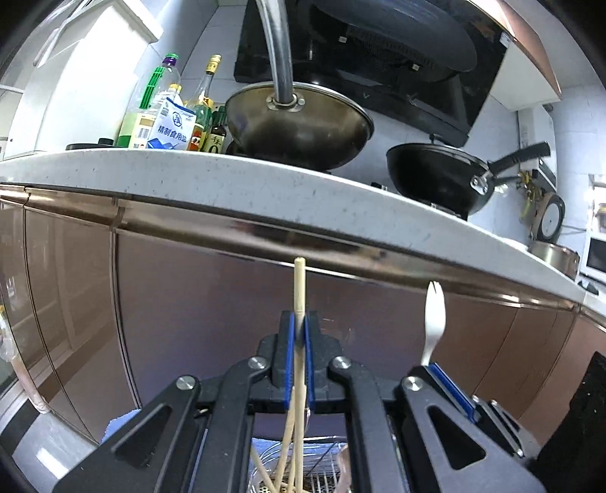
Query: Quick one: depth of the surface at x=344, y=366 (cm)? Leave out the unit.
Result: 7.7
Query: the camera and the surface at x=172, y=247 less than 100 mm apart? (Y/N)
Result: N.
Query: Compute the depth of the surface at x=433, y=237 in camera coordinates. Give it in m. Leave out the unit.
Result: 0.192
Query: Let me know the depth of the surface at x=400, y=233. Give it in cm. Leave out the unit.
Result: 19.0
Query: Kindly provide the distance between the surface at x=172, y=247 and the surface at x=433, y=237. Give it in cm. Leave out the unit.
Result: 24.0
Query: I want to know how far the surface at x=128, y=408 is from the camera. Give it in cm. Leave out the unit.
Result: 23.4
